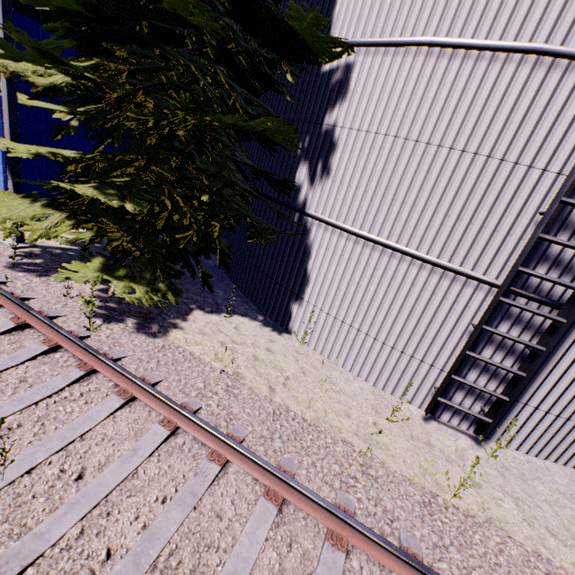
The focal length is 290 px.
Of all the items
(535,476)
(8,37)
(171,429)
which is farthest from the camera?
(8,37)

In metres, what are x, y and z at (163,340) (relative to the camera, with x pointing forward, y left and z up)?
(5.38, 2.31, -0.98)

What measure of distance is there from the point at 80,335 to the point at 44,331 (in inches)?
18.5

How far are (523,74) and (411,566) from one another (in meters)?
6.20

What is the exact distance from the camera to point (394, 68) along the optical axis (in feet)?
15.9

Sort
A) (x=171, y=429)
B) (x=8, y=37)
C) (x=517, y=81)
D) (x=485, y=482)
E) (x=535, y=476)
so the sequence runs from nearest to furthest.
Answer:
(x=171, y=429) → (x=517, y=81) → (x=485, y=482) → (x=535, y=476) → (x=8, y=37)

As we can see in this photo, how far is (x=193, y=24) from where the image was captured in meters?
4.82

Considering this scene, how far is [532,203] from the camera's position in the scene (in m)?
4.30

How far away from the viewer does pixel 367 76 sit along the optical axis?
5.14m

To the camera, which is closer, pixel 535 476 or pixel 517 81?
pixel 517 81

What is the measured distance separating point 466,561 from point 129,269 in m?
6.60

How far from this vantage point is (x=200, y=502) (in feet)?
9.89

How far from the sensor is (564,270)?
172 inches

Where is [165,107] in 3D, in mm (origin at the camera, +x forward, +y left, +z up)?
(5293, 2241, 3316)

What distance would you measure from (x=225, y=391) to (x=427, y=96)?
573 cm

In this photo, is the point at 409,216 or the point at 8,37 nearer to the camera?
the point at 409,216

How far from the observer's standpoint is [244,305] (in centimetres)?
766

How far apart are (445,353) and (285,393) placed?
3016 mm

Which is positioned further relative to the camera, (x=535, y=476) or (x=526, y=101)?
(x=535, y=476)

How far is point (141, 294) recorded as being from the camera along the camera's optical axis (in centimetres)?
527

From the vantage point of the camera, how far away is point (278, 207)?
6.91 m

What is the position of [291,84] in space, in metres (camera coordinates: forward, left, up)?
(6.44, -0.09, 4.54)

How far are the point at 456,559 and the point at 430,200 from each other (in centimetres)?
482
